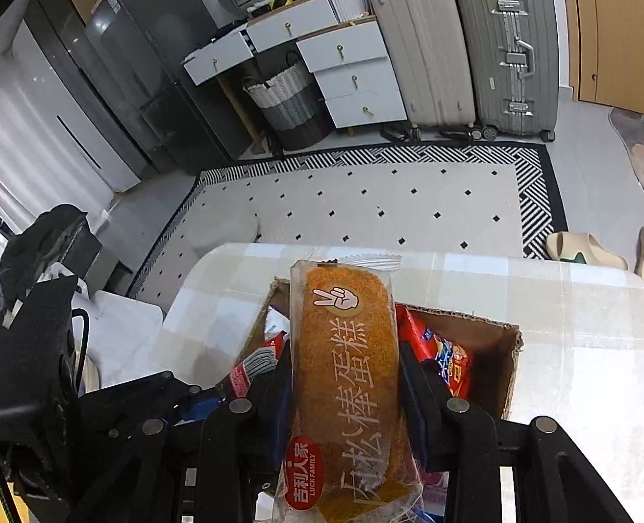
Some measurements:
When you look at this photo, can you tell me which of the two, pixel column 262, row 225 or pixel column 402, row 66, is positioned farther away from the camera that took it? Pixel column 262, row 225
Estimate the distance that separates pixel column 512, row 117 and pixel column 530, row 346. 47.1 in
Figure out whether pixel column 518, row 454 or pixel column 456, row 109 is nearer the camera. Pixel column 518, row 454
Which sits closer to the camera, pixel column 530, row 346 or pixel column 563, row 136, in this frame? Pixel column 530, row 346
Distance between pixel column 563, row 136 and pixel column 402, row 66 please 32.7 in
